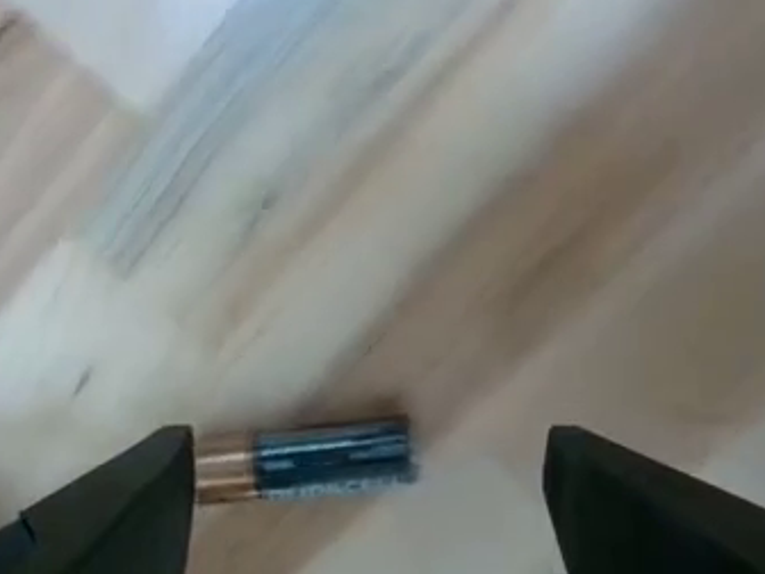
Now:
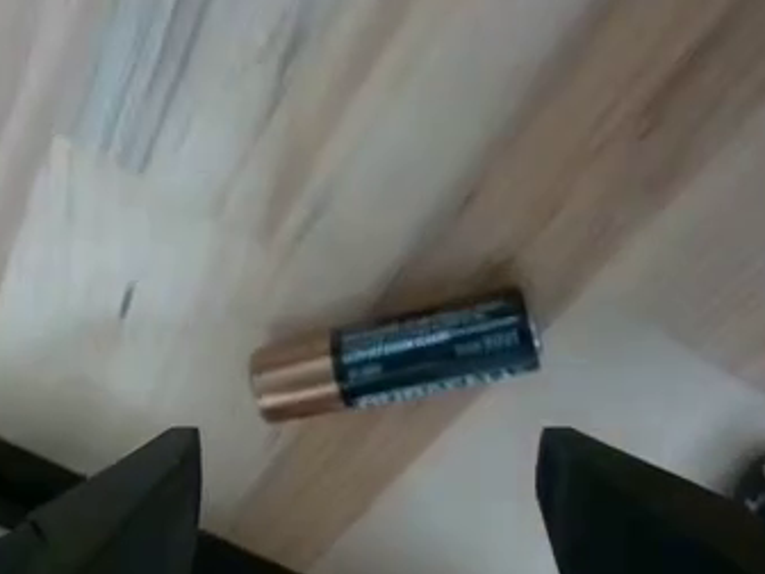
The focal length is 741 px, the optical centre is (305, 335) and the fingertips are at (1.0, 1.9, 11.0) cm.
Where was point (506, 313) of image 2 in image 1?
[396, 431]
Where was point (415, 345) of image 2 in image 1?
[321, 448]
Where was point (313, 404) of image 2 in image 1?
[231, 491]
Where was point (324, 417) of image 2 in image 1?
[239, 505]
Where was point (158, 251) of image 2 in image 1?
[122, 343]
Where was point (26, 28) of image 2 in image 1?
[65, 152]
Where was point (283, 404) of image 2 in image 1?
[208, 487]
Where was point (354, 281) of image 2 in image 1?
[280, 393]
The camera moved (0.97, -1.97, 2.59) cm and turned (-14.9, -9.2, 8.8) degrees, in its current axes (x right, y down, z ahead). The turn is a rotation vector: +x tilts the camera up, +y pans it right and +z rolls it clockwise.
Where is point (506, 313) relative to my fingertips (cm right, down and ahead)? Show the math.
Same point in image 1: (396, 431)
Lens distortion: small
With the camera's turn undone = (396, 431) rotated by (14.9, 9.2, -8.8) degrees = (520, 212)
Disparity in y = 212 - 313 = -101 px
Pixels from centre = 212 - 335 = -123 px
Depth = (focal length * move down - pixels from centre * move ahead) / disparity = (741 * (-1.97) - (-123) * 2.59) / (-101) = (-1459.77 - (-318.57)) / (-101) = -1141.2 / (-101) = 11.3 cm
Right of the camera = (x - centre x) * depth / focal length = (506 - 305) * 11.3 / 741 = 3.1 cm
Down from the camera = (y - centre y) * depth / focal length = (313 - 335) * 11.3 / 741 = -0.3 cm
Offset = (right, down, depth) - fingertips = (3.1, -0.3, 11.3) - (1.0, 1.9, 11.0) = (2.1, -2.2, 0.3) cm
Between the fingers? no
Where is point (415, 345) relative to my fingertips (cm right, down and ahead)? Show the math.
Same point in image 1: (321, 448)
Lens distortion: small
With the camera's turn undone = (321, 448) rotated by (14.9, 9.2, -8.8) degrees = (444, 242)
Disparity in y = 242 - 345 = -103 px
Pixels from centre = 242 - 335 = -93 px
Depth = (focal length * move down - pixels from centre * move ahead) / disparity = (741 * (-1.97) - (-93) * 2.59) / (-103) = (-1459.77 - (-240.87)) / (-103) = -1218.9 / (-103) = 11.8 cm
Right of the camera = (x - centre x) * depth / focal length = (415 - 305) * 11.8 / 741 = 1.8 cm
Down from the camera = (y - centre y) * depth / focal length = (345 - 335) * 11.8 / 741 = 0.2 cm
Offset = (right, down, depth) - fingertips = (1.8, 0.2, 11.8) - (1.0, 1.9, 11.0) = (0.8, -1.7, 0.8) cm
Between the fingers? maybe
